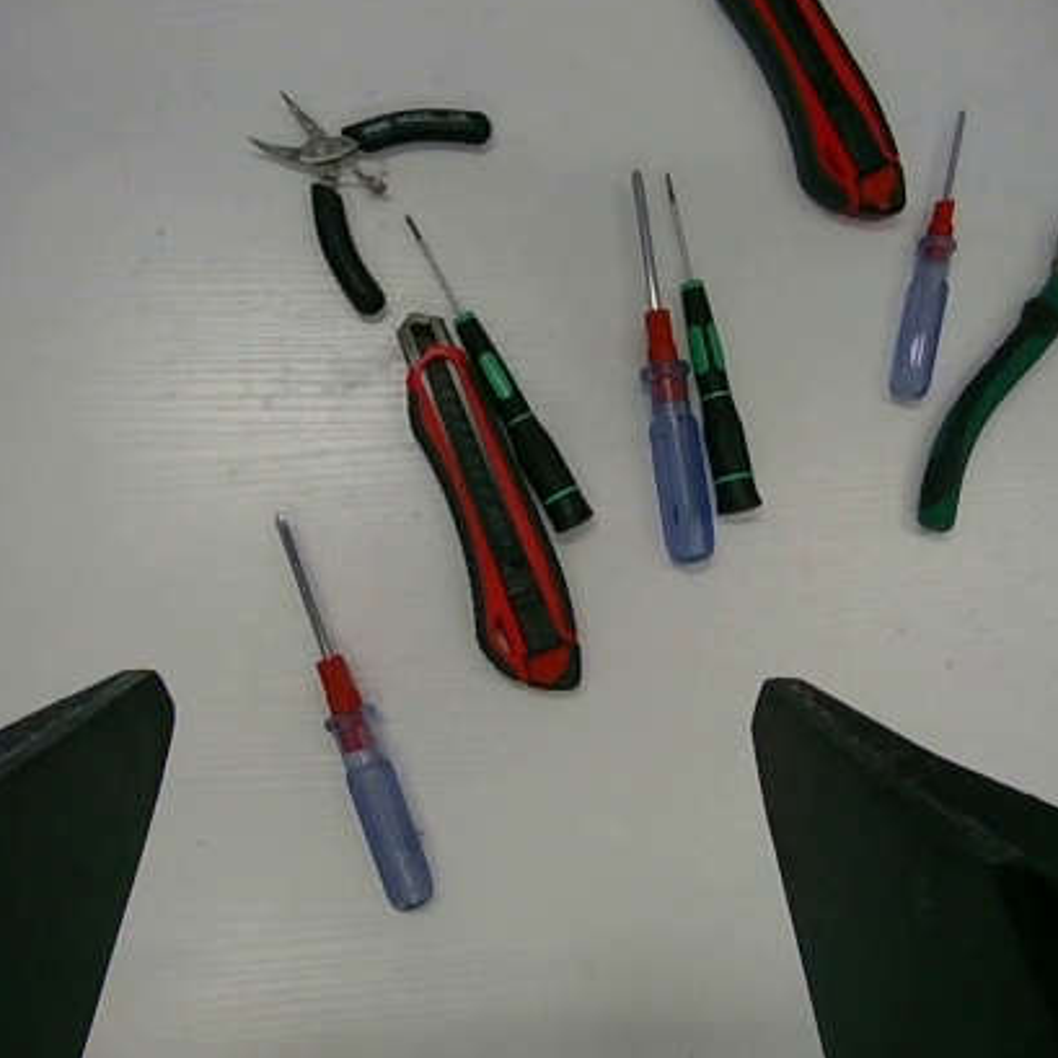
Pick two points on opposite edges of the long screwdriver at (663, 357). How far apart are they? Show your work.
True size ~ 16.6 cm
Opposite edges: (635, 171), (694, 563)
Size in the image = sqrt((694 - 635)**2 + (563 - 171)**2) = 396 px
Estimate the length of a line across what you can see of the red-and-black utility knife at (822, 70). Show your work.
True size ~ 3.4 cm
Opposite edges: (774, 92), (852, 57)
Size in the image = sqrt((852 - 774)**2 + (92 - 57)**2) = 85 px
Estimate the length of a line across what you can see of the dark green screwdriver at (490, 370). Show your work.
True size ~ 14.7 cm
Opposite edges: (406, 219), (577, 526)
Size in the image = sqrt((577 - 406)**2 + (526 - 219)**2) = 351 px
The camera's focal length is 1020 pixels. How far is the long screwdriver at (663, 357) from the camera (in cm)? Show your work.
Distance = focal length * true size / size in the image = 1020 * 16.6 / 396 = 42.8 cm
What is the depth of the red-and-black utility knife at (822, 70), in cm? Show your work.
Distance = focal length * true size / size in the image = 1020 * 3.4 / 85 = 40.8 cm
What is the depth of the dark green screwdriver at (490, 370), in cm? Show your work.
Distance = focal length * true size / size in the image = 1020 * 14.7 / 351 = 42.7 cm
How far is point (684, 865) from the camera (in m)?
0.408
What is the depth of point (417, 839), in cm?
39.9
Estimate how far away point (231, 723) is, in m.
0.403
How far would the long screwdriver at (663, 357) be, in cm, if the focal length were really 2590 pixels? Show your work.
Distance = focal length * true size / size in the image = 2590 * 16.6 / 396 = 108.6 cm
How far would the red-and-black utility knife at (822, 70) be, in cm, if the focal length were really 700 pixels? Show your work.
Distance = focal length * true size / size in the image = 700 * 3.4 / 85 = 28.0 cm
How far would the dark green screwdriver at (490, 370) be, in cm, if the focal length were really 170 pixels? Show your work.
Distance = focal length * true size / size in the image = 170 * 14.7 / 351 = 7.1 cm
